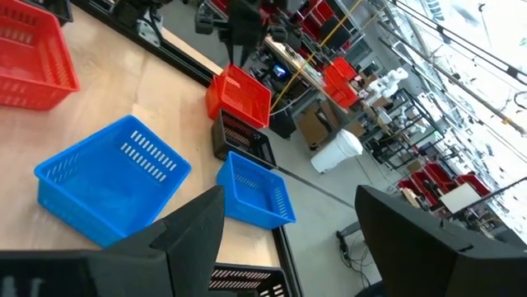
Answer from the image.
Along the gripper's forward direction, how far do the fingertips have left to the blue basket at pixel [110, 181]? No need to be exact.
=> 0.21 m forward.
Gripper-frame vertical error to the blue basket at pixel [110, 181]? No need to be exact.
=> Go 0.10 m down.
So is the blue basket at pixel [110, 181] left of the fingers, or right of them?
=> Going by the photo, left.
